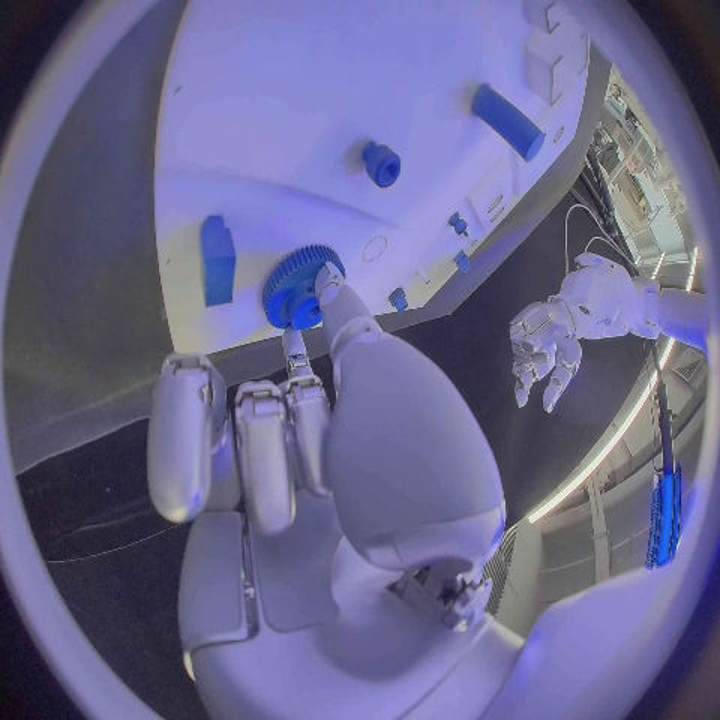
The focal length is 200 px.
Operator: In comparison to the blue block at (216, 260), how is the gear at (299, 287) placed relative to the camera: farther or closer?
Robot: Farther.
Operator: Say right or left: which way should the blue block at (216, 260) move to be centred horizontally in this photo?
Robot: Right.
